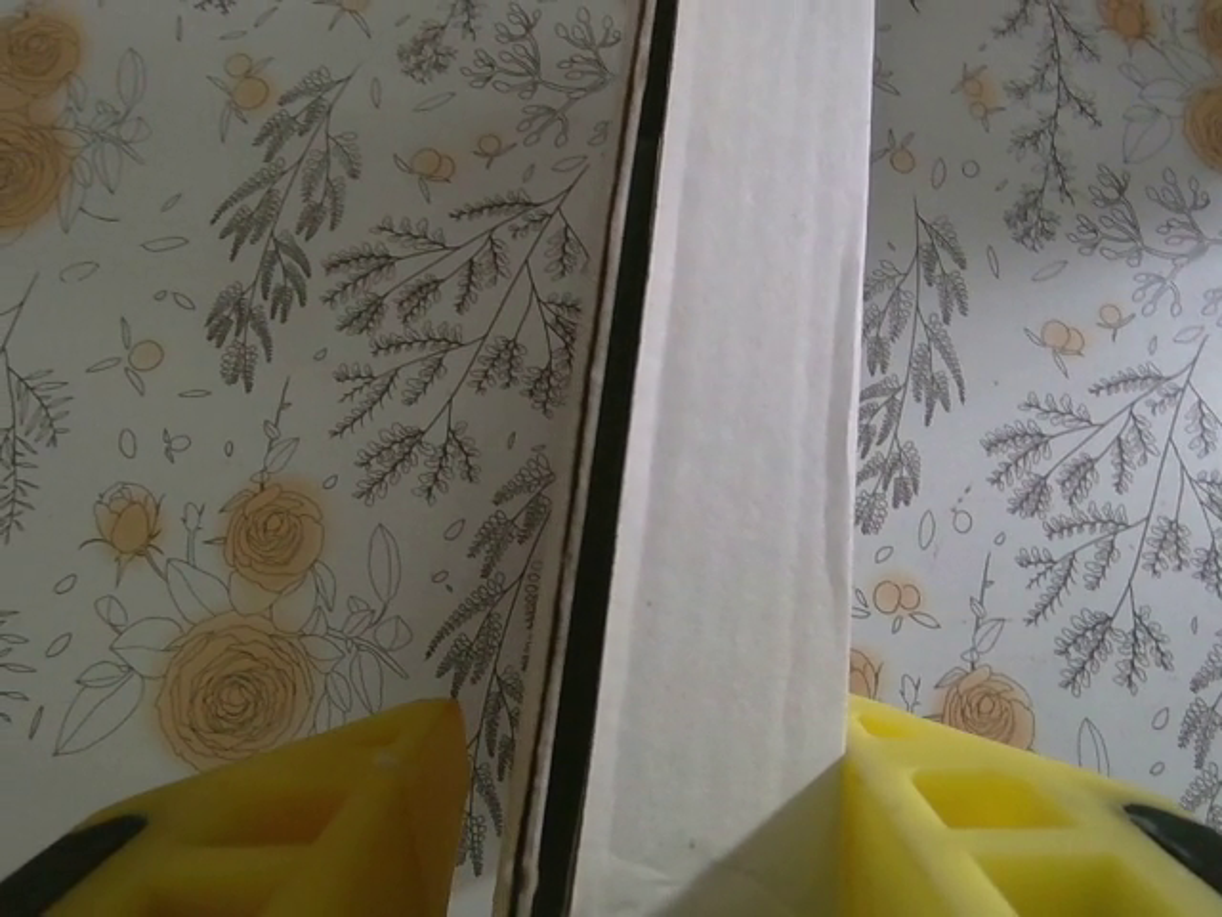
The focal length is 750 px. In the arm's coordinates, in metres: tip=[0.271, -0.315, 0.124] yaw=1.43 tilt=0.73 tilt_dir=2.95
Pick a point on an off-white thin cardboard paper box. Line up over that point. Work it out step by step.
Off-white thin cardboard paper box: pixel (722, 692)
Spot straight below the gripper: (631, 732)
Offset right in the picture ~ 0.008 m
Offset up in the picture ~ 0.005 m
Picture right, in the arm's axes = (cos(yaw), sin(yaw)) = (cos(1.43), sin(1.43)) = (0.140, 0.990)
Picture up, in the arm's axes = (-sin(yaw), cos(yaw)) = (-0.990, 0.140)
Move = offset right * picture right + offset up * picture up = 0.008 * (0.140, 0.990) + 0.005 * (-0.990, 0.140) = (-0.004, 0.009) m
New position = tip + move = (0.271, -0.315) + (-0.004, 0.009) = (0.267, -0.306) m
Length of the move = sqrt((-0.004)**2 + 0.009**2) = 0.010 m
Lined up before the move (within 0.02 m)? 0.010 < 0.02, so yes
